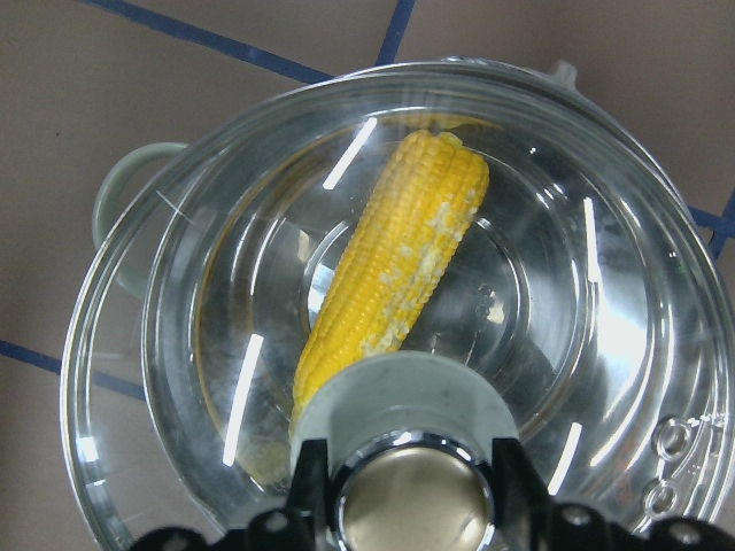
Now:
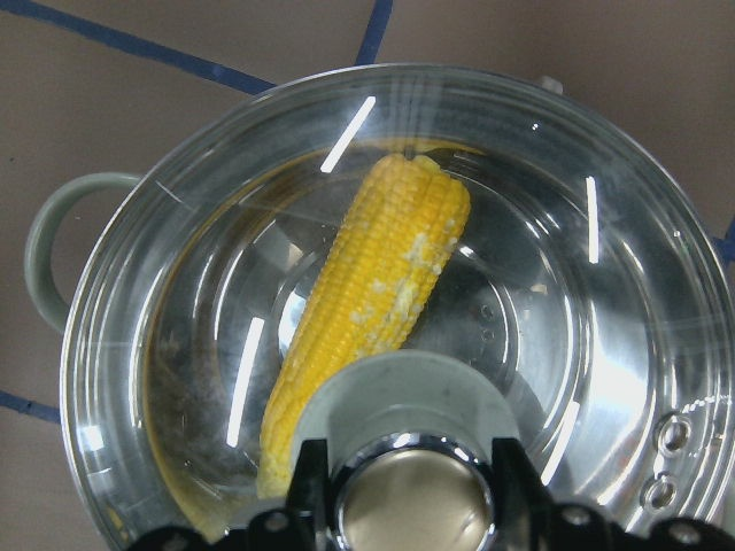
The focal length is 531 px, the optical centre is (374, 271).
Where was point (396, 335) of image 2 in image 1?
[420, 296]
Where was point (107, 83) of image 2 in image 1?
[149, 63]
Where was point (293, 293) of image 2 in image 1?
[323, 259]
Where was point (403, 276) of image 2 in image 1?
[428, 241]
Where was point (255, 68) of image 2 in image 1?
[288, 51]
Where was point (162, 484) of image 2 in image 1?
[210, 423]
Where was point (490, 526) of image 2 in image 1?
moved
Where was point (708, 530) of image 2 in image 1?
on the gripper
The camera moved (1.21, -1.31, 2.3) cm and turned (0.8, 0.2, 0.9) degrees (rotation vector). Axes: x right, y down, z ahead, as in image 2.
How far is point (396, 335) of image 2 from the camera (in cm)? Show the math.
Same point in image 1: (420, 296)
Lens distortion: small
Corrected for the turn = (420, 296) rotated by (-0.8, -0.2, -0.9) degrees = (419, 303)
Shift in y = 303 - 335 = -32 px
Pixels from centre = 303 - 271 = 32 px
Depth = (focal length × move down - pixels from centre × move ahead) / shift = (531 × (-1.31) - 32 × 2.3) / (-32) = (-695.61 - 73.6) / (-32) = -769.21 / (-32) = 24.0 cm
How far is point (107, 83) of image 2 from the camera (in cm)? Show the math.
Same point in image 1: (149, 63)
Lens distortion: small
Corrected for the turn = (149, 63) rotated by (-0.8, -0.2, -0.9) degrees = (145, 75)
Shift in x = 145 - 107 = 38 px
Pixels from centre = 145 - 374 = -229 px
Depth = (focal length × move right - pixels from centre × move ahead) / shift = (531 × 1.21 - (-229) × 2.3) / 38 = (642.51 - (-526.7)) / 38 = 1169.21 / 38 = 30.8 cm
